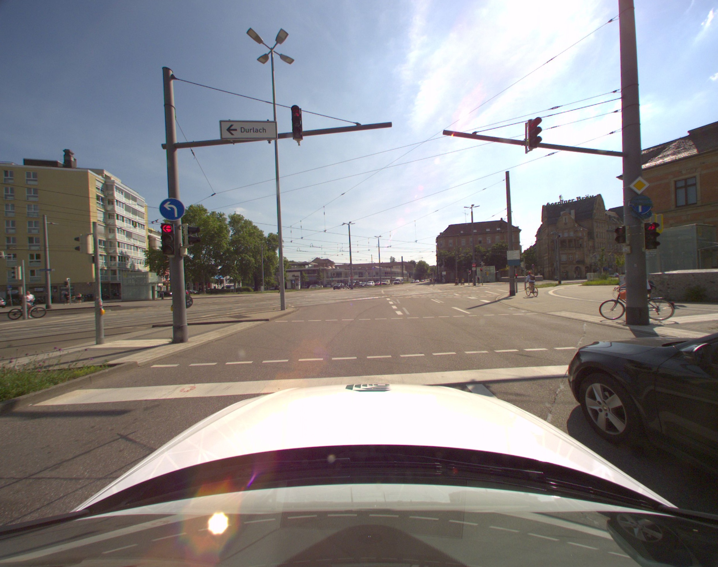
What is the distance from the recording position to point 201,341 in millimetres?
7263

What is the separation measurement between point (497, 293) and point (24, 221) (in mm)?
72627

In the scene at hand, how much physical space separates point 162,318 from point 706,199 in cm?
4116

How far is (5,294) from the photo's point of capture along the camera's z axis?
44.0 metres

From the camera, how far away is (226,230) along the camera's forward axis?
209 feet

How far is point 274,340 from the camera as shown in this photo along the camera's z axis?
24.2 feet

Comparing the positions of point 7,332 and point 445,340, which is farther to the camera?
point 7,332

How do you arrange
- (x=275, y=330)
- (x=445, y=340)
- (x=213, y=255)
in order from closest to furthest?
(x=445, y=340), (x=275, y=330), (x=213, y=255)

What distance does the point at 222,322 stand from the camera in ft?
36.1

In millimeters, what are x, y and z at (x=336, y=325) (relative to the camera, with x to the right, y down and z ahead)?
(-968, 1559, 9605)

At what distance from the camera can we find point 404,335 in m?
7.70

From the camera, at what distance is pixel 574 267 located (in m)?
77.7

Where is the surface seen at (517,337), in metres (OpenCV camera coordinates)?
(4.07, 1.46, 7.16)

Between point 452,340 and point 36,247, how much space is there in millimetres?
69462

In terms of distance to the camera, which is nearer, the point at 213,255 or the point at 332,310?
the point at 332,310

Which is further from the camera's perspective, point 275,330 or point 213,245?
point 213,245

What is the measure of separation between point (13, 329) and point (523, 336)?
20261 mm

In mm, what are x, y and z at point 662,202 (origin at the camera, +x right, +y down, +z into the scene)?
(27441, -7196, 24698)

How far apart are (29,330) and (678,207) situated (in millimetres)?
44572

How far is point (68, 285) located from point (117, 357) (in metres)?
47.6

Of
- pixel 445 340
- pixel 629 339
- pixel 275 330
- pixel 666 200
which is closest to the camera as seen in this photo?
pixel 629 339

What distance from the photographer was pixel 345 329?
8.96 meters

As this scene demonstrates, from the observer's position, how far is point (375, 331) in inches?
335
